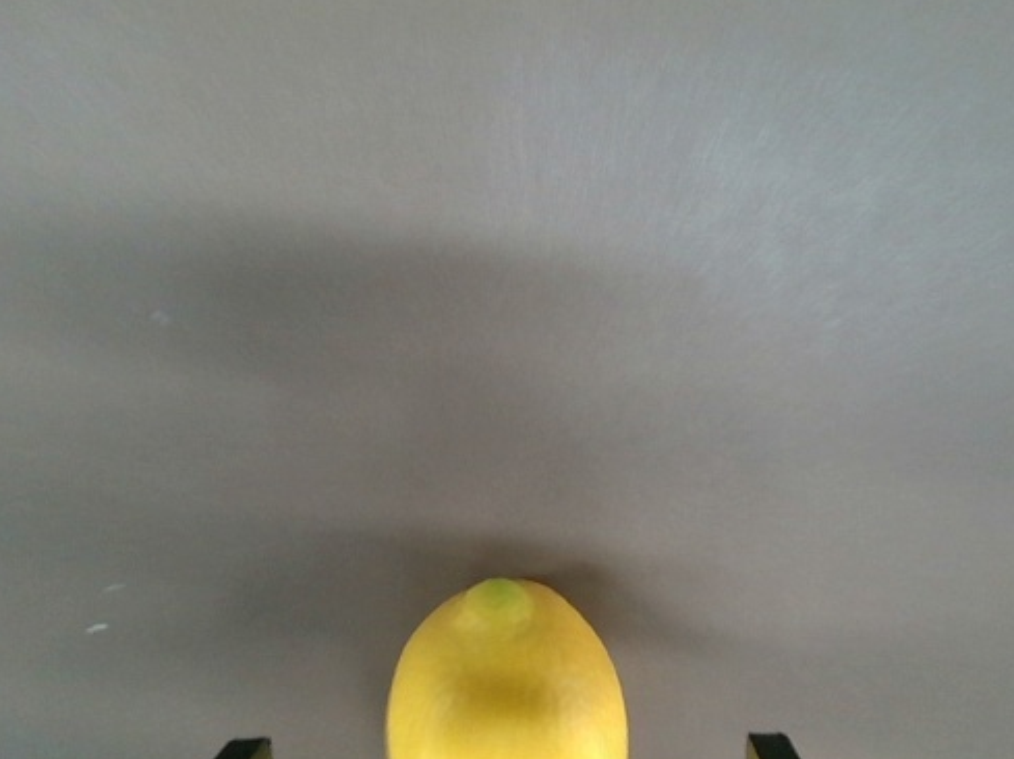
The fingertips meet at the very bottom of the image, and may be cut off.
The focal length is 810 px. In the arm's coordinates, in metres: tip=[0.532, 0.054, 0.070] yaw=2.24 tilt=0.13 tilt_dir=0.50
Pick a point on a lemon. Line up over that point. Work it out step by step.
Lemon: at (504, 704)
Spot straight below the gripper: (521, 662)
Gap right in the picture ≈ -0.003 m
Gap up in the picture ≈ -0.008 m
Picture right, in the arm's axes = (cos(yaw), sin(yaw)) = (cos(2.24), sin(2.24)) = (-0.620, 0.784)
Picture up, in the arm's axes = (-sin(yaw), cos(yaw)) = (-0.784, -0.620)
Move = gap right × picture right + gap up × picture up = -0.003 × (-0.620, 0.784) + (-0.008) × (-0.784, -0.620) = (0.008, 0.003) m
New position = tip + move = (0.532, 0.054) + (0.008, 0.003) = (0.540, 0.057) m
Length of the move = √(0.008² + 0.003²) = 0.009 m
Already lined up (within 0.02 m)? 0.009 < 0.02, so yes
